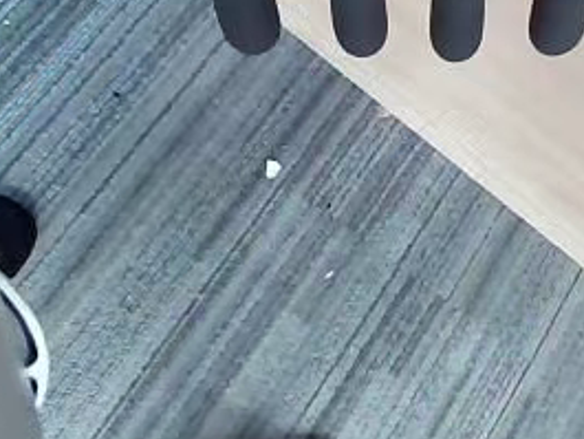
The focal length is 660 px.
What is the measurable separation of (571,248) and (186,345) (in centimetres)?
38.6

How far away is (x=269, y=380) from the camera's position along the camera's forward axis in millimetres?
628

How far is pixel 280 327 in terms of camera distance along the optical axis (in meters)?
0.63

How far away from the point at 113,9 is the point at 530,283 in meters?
0.47

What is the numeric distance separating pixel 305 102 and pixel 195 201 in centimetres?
13.4

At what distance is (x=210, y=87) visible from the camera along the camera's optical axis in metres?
0.62

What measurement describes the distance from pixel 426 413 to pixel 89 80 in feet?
1.41

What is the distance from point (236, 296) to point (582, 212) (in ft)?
1.12

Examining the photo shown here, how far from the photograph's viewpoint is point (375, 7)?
168 mm

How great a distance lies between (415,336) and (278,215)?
178 millimetres

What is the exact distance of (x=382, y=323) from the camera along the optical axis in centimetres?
64.5

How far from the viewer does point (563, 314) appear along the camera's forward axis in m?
0.68

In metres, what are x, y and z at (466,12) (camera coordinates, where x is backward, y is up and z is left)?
(-0.157, 0.051, -0.042)

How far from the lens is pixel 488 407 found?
0.66 meters

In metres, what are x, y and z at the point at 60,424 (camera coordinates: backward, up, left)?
(-0.601, -0.161, 0.177)

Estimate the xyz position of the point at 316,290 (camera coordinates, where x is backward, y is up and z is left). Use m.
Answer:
(-0.635, -0.065, -0.025)

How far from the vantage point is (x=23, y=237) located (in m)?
0.58

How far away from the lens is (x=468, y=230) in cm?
66.1
